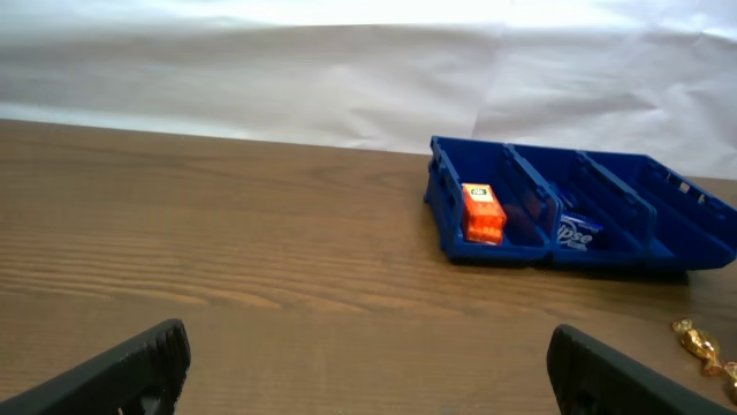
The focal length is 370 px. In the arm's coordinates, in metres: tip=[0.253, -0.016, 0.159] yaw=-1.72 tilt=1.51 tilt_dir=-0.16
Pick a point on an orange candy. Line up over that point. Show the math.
Orange candy: pixel (484, 213)
Where the gripper would land: below the image
Gap right in the image ≈ 0.130 m
Gap up in the image ≈ 0.288 m
Image right, in the arm's axes = (cos(yaw), sin(yaw)) = (cos(-1.72), sin(-1.72)) = (-0.149, -0.989)
Image up, in the arm's axes = (-sin(yaw), cos(yaw)) = (0.989, -0.149)
Move = gap right × image right + gap up × image up = 0.130 × (-0.149, -0.989) + 0.288 × (0.989, -0.149) = (0.265, -0.171) m
Target = tip + move = (0.253, -0.016) + (0.265, -0.171) = (0.518, -0.187) m
Distance to move = √(0.265² + (-0.171)²) = 0.315 m
Already lined up (within 0.02 m)? 0.315 ≥ 0.02, so no
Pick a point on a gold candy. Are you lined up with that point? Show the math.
Gold candy: pixel (703, 347)
Where the gripper would land: below the image
Gap right in the image ≈ 0.302 m
Gap up in the image ≈ 0.167 m
Image right, in the arm's axes = (cos(yaw), sin(yaw)) = (cos(-1.72), sin(-1.72)) = (-0.149, -0.989)
Image up, in the arm's axes = (-sin(yaw), cos(yaw)) = (0.989, -0.149)
Move = gap right × image right + gap up × image up = 0.302 × (-0.149, -0.989) + 0.167 × (0.989, -0.149) = (0.120, -0.324) m
Target = tip + move = (0.253, -0.016) + (0.120, -0.324) = (0.373, -0.340) m
Distance to move = √(0.120² + (-0.324)²) = 0.346 m
Lined up (within 0.02 m)? 0.346 ≥ 0.02, so no
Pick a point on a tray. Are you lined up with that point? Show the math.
Tray: pixel (645, 247)
Where the gripper would land: below the image
Gap right in the image ≈ 0.287 m
Gap up in the image ≈ 0.257 m
Image right, in the arm's axes = (cos(yaw), sin(yaw)) = (cos(-1.72), sin(-1.72)) = (-0.149, -0.989)
Image up, in the arm's axes = (-sin(yaw), cos(yaw)) = (0.989, -0.149)
Move = gap right × image right + gap up × image up = 0.287 × (-0.149, -0.989) + 0.257 × (0.989, -0.149) = (0.211, -0.322) m
Target = tip + move = (0.253, -0.016) + (0.211, -0.322) = (0.464, -0.338) m
Distance to move = √(0.211² + (-0.322)²) = 0.385 m
Lined up (within 0.02 m)? 0.385 ≥ 0.02, so no
